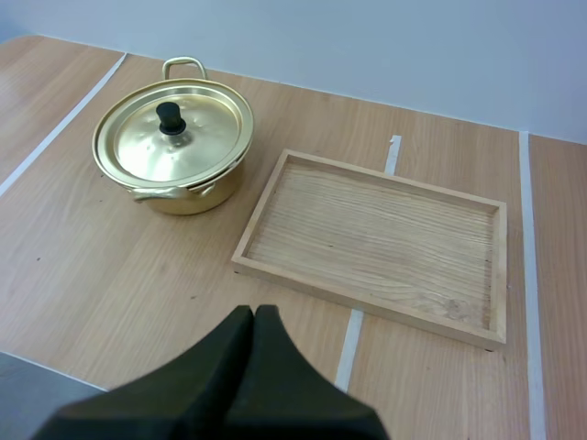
What's the straight distance from the pot at (198, 151) over to the tray at (376, 234)? -> 20.7 cm
Who is nearer to the camera, point (439, 93) or point (541, 401)? -> point (541, 401)
Quick one: depth of the desk at (111, 275)? -> 37.2 cm
